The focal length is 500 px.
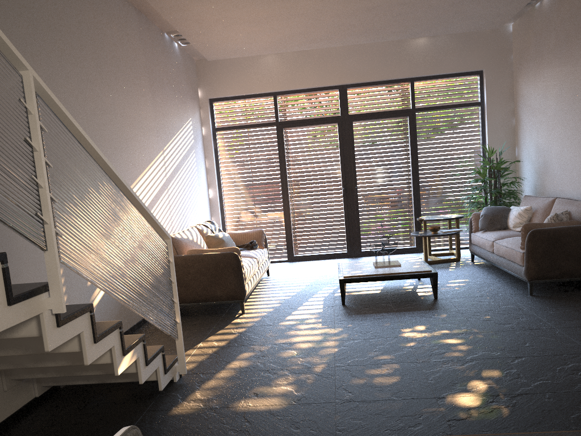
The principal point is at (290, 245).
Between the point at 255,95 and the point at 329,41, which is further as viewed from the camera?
the point at 255,95

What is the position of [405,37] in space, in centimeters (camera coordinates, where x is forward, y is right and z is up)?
(768, 177, 319)

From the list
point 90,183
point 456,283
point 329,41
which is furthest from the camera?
point 329,41

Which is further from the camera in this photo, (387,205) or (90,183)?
(387,205)

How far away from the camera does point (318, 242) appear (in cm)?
881

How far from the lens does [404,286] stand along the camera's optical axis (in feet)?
20.0

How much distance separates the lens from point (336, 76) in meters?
8.27

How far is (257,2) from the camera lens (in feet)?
18.7

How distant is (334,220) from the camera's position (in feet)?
28.7

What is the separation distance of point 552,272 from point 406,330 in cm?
186

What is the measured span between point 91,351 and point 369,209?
6.73m

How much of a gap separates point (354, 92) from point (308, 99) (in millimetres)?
769

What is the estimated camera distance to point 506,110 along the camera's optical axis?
812 centimetres

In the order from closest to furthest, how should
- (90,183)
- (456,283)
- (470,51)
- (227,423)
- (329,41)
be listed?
(90,183) → (227,423) → (456,283) → (329,41) → (470,51)

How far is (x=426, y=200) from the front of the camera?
8.57 m

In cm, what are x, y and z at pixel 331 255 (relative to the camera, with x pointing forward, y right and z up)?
(875, 71, -18)

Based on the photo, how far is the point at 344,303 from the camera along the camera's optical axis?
5460 millimetres

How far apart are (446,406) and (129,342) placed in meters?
1.89

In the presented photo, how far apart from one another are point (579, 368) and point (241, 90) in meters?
6.73

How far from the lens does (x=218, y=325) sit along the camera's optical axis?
510 cm

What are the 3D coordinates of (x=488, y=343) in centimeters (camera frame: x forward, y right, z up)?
(388, 153, -76)

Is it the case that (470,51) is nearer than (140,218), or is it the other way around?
(140,218)

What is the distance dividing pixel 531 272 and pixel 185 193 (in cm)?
464
